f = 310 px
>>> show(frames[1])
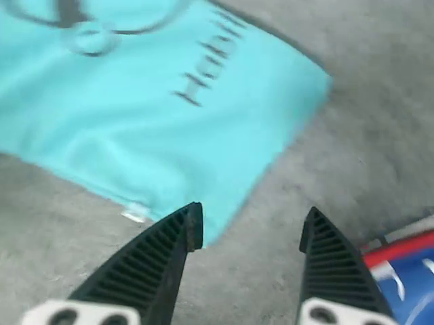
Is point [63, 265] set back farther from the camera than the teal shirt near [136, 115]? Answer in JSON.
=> {"estimate": true}
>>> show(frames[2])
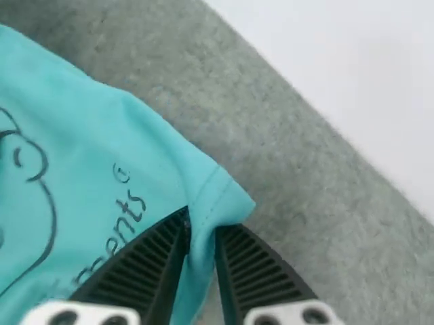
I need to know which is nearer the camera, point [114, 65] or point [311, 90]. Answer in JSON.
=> {"estimate": "point [114, 65]"}
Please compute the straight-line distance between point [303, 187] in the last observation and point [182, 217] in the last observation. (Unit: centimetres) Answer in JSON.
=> {"estimate_cm": 16.9}
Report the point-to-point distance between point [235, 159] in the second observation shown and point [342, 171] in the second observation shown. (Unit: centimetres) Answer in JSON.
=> {"estimate_cm": 10.8}
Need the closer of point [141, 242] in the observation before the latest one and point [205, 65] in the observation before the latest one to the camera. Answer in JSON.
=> {"estimate": "point [141, 242] in the observation before the latest one"}
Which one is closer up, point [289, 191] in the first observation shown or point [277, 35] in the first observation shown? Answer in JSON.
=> {"estimate": "point [277, 35] in the first observation shown"}
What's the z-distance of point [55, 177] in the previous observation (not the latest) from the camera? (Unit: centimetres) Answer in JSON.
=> {"estimate_cm": 23.6}
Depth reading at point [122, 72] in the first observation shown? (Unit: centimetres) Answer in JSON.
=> {"estimate_cm": 20.9}
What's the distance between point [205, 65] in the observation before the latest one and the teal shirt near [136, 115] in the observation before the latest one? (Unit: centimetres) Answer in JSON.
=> {"estimate_cm": 6.0}
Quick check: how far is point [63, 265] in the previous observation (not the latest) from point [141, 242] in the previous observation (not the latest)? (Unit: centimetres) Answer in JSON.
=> {"estimate_cm": 19.7}
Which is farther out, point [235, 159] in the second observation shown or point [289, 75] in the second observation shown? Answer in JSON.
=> {"estimate": "point [289, 75] in the second observation shown"}
